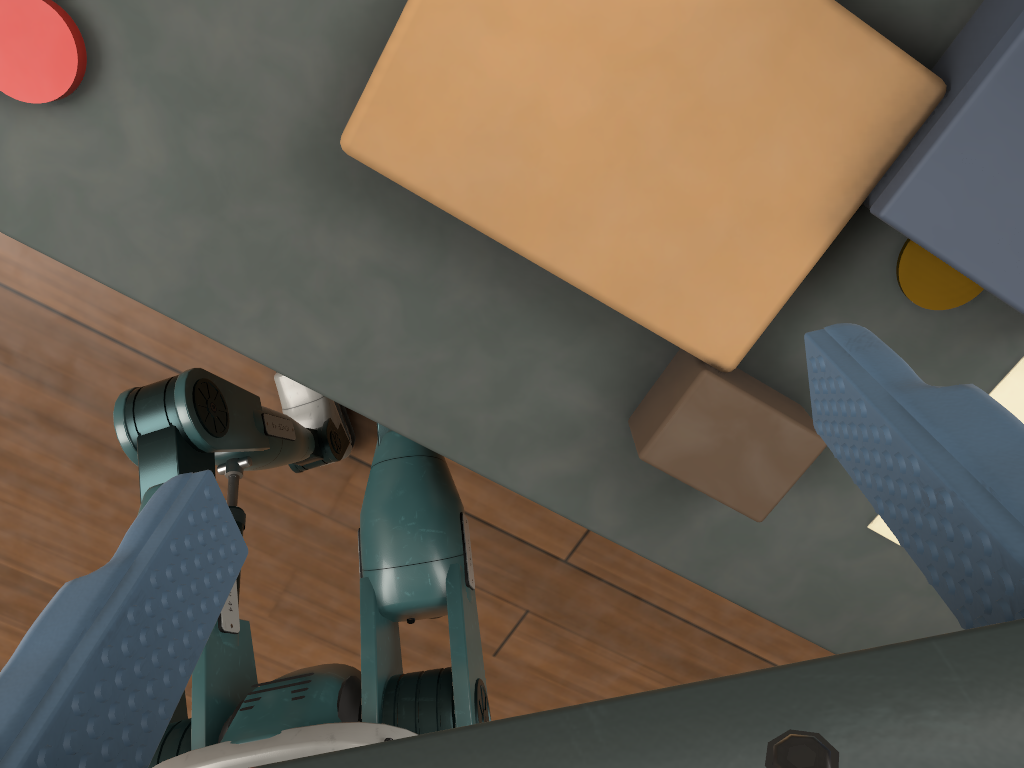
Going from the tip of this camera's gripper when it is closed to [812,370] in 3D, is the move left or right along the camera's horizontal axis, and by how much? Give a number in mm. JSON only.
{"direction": "right", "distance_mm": 52}

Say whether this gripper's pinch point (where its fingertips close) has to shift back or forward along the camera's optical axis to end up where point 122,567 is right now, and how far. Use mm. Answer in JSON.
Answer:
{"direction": "back", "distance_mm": 27}

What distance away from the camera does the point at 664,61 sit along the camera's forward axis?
471 millimetres

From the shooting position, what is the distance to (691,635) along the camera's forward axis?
167.0 centimetres

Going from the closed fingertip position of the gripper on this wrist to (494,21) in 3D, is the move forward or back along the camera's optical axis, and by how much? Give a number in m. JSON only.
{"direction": "forward", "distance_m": 0.309}

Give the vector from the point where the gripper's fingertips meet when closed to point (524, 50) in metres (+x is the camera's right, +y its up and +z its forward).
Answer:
(0.008, 0.204, 0.315)

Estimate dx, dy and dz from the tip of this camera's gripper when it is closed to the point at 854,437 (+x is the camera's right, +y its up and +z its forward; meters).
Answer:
(0.054, 0.004, -0.026)

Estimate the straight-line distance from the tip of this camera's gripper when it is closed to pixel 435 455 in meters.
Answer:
0.726

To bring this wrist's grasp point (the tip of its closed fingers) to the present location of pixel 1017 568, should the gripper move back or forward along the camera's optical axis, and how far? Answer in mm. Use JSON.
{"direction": "back", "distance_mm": 68}

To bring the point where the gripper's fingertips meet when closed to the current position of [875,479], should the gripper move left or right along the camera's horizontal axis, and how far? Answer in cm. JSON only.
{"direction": "right", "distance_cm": 5.4}

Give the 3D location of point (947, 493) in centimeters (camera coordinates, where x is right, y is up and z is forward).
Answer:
(5.2, -1.3, 9.7)

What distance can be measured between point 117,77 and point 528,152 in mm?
269

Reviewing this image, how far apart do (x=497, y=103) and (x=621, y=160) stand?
8.2 cm

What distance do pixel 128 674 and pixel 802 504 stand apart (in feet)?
2.021

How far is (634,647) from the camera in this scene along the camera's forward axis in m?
1.681

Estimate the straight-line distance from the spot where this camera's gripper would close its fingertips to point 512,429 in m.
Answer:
0.473

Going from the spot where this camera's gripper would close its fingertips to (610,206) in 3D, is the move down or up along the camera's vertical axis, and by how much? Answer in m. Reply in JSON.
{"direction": "up", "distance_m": 0.122}

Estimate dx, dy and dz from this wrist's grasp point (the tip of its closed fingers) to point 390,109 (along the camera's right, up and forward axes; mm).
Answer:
(-71, 174, 328)

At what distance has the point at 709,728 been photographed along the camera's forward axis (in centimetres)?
5.9

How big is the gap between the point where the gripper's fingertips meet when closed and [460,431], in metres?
0.475
